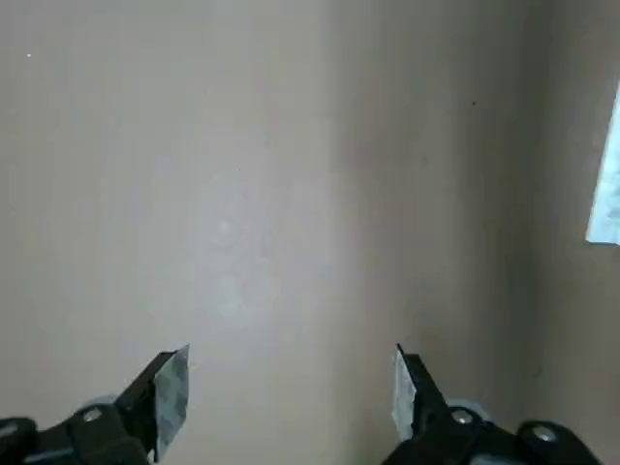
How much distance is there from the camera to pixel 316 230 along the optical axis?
1.654 feet

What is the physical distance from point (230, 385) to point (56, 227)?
0.329 meters

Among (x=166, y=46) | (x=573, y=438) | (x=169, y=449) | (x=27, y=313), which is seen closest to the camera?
(x=573, y=438)

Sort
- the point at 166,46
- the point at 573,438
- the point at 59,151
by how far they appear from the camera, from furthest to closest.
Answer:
the point at 59,151 > the point at 166,46 > the point at 573,438

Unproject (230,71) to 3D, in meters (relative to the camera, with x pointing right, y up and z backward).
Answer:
(-0.100, 0.204, -0.458)

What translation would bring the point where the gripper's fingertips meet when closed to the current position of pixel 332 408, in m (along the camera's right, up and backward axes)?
(0.040, -0.208, -0.413)

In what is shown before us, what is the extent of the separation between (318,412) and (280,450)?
93 millimetres

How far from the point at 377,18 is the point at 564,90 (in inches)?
9.71

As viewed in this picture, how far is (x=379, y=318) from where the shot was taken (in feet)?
1.749

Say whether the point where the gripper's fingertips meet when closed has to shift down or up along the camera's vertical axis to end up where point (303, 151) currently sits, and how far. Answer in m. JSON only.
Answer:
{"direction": "up", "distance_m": 0.161}

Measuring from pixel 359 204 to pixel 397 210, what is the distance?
5.1 cm

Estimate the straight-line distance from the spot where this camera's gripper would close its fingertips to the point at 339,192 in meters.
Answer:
0.356

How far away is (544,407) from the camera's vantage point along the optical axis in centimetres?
56.4

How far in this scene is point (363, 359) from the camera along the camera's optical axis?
1.800ft

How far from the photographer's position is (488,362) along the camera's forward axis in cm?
54.8

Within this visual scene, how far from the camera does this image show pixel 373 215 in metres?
0.499

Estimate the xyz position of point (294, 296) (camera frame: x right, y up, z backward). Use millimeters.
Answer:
(-23, -83, -527)

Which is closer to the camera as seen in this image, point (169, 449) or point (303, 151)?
point (303, 151)

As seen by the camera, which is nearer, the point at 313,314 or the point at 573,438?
the point at 573,438

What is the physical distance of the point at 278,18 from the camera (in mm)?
444

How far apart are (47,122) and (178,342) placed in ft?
1.111

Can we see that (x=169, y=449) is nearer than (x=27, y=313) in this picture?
No

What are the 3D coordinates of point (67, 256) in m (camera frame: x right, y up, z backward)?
(-0.338, -0.025, -0.515)

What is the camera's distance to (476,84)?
458 mm

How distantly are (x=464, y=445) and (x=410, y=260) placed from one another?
1.439ft

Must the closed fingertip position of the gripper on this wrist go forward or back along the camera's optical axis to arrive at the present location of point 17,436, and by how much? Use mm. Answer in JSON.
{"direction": "back", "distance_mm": 67}

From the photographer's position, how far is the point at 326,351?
546 millimetres
